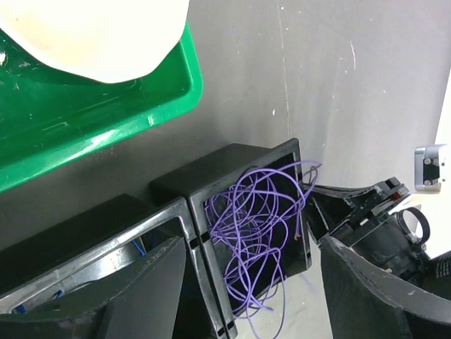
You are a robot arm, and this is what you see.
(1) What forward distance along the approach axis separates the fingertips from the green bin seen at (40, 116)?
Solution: 4.0 in in the pointing direction.
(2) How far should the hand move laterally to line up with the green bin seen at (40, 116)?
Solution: Estimate: 5.5 in left.
